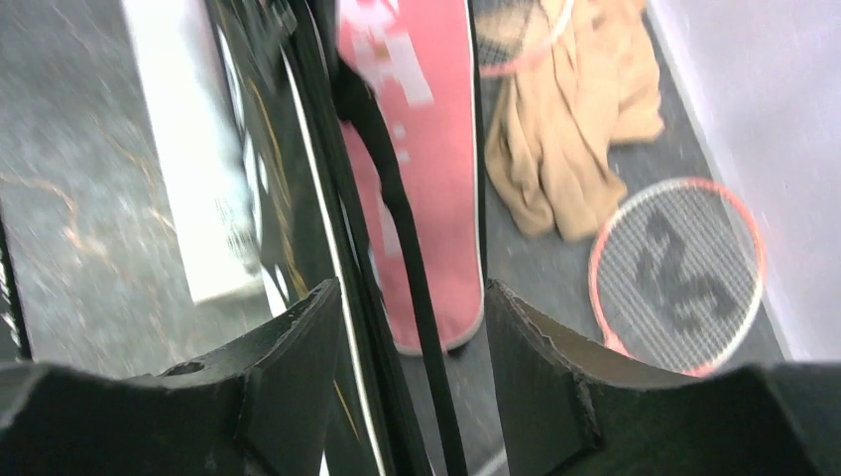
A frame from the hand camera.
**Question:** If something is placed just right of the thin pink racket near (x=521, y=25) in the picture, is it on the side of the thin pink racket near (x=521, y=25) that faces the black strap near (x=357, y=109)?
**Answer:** no

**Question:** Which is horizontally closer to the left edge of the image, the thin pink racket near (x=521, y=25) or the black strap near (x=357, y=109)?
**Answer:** the black strap

